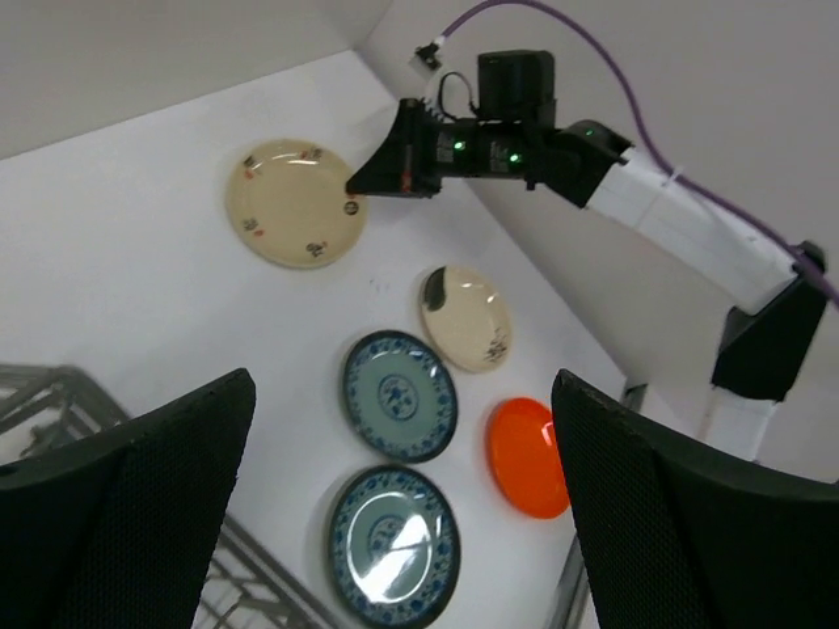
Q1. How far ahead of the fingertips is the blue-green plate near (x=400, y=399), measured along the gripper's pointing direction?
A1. To be level with the blue-green plate near (x=400, y=399), the gripper must still advance 21.3 cm.

